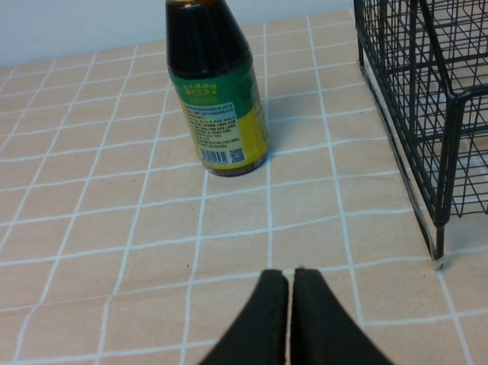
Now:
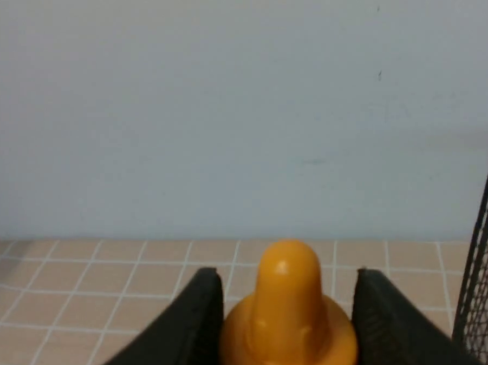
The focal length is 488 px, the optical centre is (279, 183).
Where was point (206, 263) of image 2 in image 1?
[152, 54]
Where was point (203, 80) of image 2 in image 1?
out of view
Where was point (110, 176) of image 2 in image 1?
out of view
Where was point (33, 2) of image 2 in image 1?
out of view
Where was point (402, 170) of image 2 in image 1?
out of view
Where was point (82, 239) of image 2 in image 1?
[38, 59]
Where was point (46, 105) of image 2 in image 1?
out of view
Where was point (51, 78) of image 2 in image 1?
out of view
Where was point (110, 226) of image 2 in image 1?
[61, 37]
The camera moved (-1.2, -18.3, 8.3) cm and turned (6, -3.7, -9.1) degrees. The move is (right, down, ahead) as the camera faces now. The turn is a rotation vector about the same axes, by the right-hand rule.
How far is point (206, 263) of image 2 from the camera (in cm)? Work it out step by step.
Same point in image 1: (152, 54)
Lens distortion: small
Corrected for the turn = (152, 54) rotated by (-6, 3.7, 9.1) degrees = (205, 93)
Shift in y = 93 - 263 = -170 px
Pixels from centre = 93 - 183 = -90 px
Depth = (focal length × move down - pixels from centre × move ahead) / shift = (488 × (-18.3) - (-90) × 8.3) / (-170) = (-8930.4 - (-747)) / (-170) = -8183.4 / (-170) = 48.1 cm
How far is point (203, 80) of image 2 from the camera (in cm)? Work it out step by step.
Same point in image 1: out of view, so can't triangulate
Depth ≈ 38.8 cm
